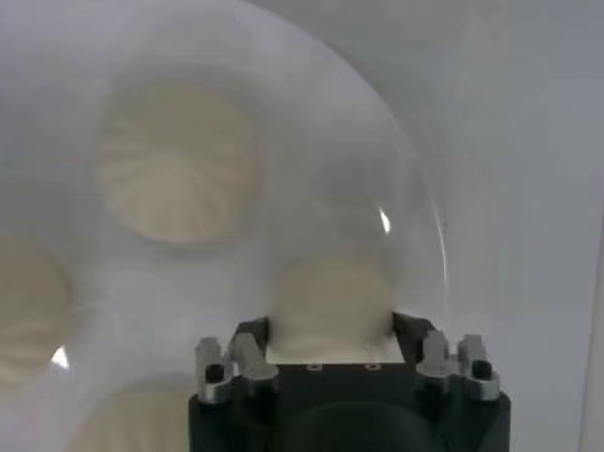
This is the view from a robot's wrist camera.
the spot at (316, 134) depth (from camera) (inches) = 9
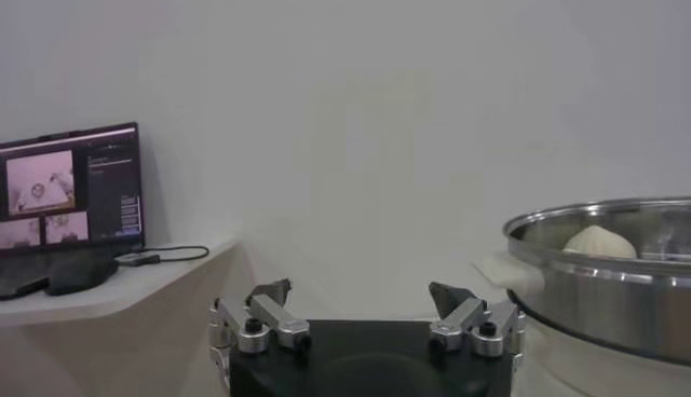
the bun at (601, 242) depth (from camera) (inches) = 16
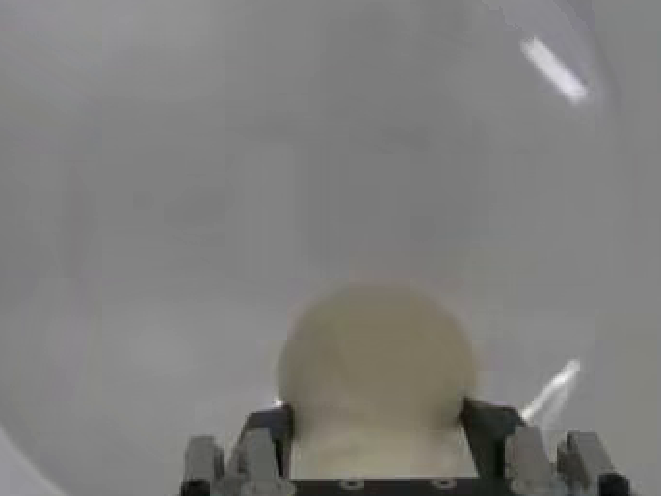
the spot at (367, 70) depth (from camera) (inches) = 12
